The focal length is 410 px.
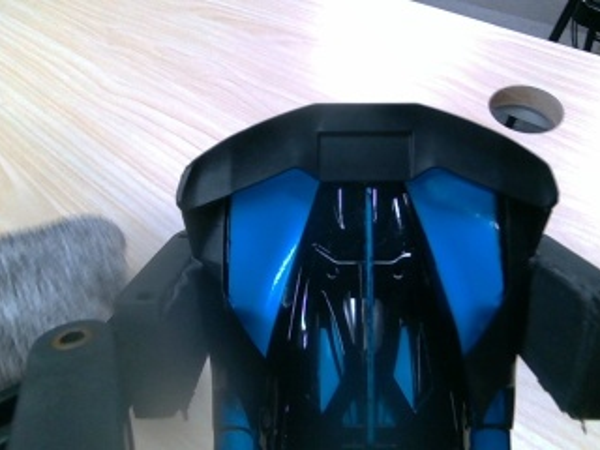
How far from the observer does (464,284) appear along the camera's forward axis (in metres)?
0.075

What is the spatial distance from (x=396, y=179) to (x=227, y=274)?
0.037 m

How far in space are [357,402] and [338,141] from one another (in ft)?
0.163

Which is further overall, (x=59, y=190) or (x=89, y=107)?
(x=89, y=107)

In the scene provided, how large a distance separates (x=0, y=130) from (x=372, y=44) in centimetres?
31.0

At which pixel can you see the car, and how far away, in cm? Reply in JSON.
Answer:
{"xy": [368, 244], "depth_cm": 7.8}

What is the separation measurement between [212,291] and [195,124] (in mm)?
255

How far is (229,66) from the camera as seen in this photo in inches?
13.60

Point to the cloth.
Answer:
(14, 282)

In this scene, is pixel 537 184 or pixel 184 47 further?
pixel 184 47

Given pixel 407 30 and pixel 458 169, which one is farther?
pixel 407 30

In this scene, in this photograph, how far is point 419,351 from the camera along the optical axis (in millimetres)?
78

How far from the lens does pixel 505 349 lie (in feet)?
0.247

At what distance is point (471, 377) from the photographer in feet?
0.246

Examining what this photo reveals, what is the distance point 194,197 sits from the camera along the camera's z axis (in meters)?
0.078

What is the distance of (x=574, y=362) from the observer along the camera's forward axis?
66mm

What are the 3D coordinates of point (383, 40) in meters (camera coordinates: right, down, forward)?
(0.071, -0.157, 0.341)

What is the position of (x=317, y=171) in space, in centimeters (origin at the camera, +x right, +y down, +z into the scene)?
(0.3, -1.0, 7.5)

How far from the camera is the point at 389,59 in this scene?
327 mm
